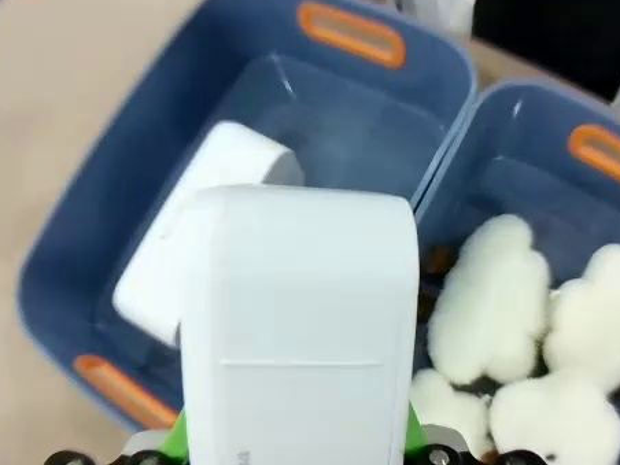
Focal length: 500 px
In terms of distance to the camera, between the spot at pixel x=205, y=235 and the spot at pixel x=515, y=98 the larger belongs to the spot at pixel x=515, y=98.
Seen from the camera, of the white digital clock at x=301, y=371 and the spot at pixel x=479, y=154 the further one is the spot at pixel x=479, y=154.
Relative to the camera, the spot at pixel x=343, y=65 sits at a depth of 36 centimeters.
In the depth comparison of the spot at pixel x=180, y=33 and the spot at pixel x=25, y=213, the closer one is the spot at pixel x=180, y=33.
